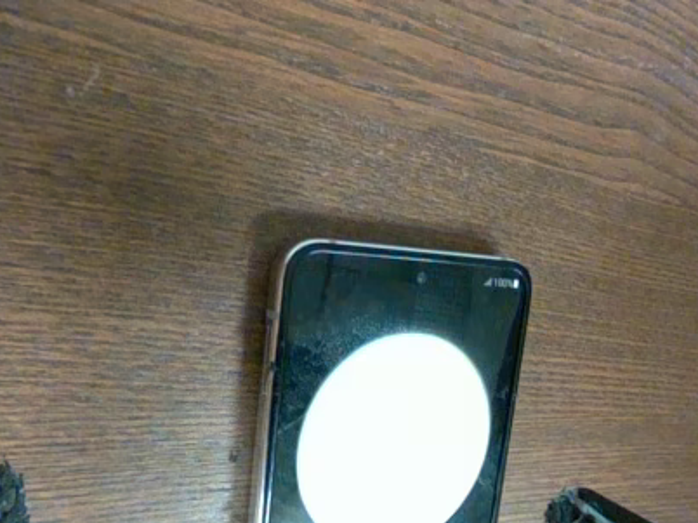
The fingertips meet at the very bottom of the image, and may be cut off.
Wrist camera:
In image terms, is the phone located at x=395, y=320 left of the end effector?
no

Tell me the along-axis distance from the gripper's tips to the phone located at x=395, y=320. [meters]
For the fingertips to be even with the phone located at x=395, y=320, the arm must advance 0.046 m.

